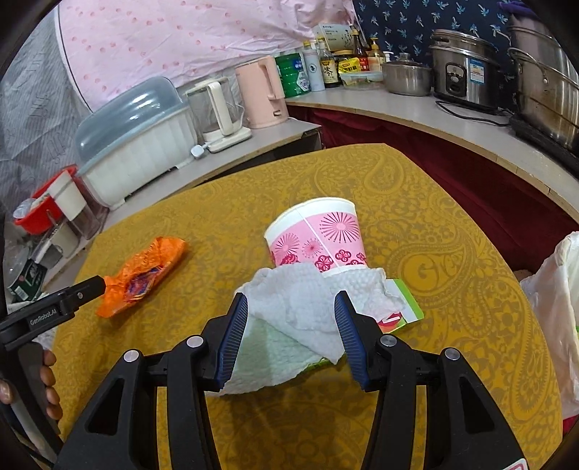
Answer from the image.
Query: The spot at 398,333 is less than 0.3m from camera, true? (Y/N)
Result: Y.
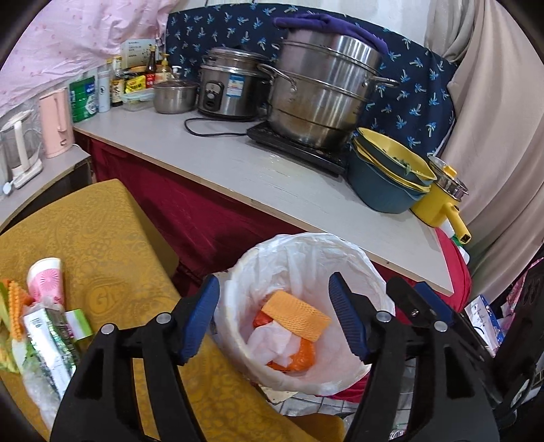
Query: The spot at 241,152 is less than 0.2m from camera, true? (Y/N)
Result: N.
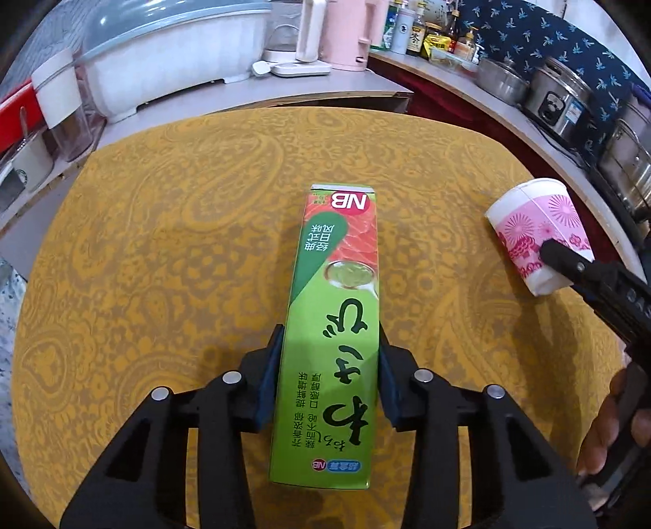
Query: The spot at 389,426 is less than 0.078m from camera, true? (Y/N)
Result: N.
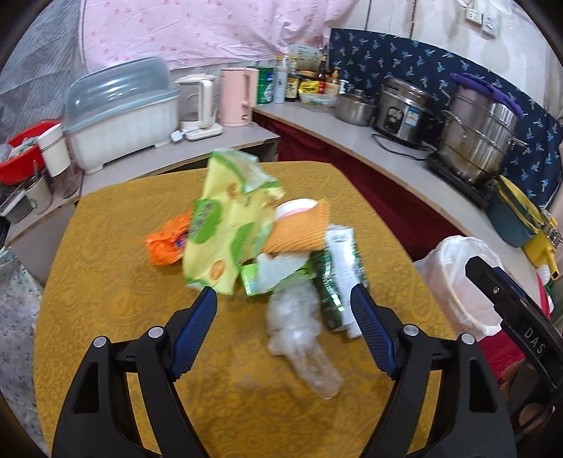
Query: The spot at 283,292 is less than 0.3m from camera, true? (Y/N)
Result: Y.
